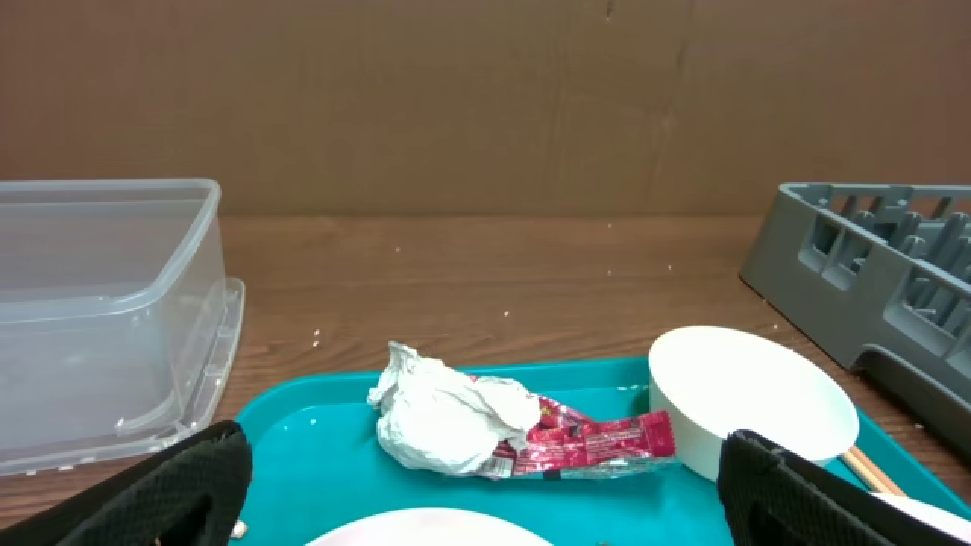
With x increasing rightward, is the step dx from the grey dish rack near (857,266) to the image centre positive? No.
Suppose a fan blew on the white bowl near (733,384) from the side that faces away from the centre of the picture. Which way would it get pushed, left or right? Left.
Dragging the grey dish rack near (857,266) to the left in the image: away from the centre or toward the centre? Toward the centre.
Should a rope on the white bowl near (733,384) be pulled leftwards to centre it in the frame? Yes.
Seen from the wrist camera, should the robot steer its gripper right or left to approach the red-and-white wrapper? Right.
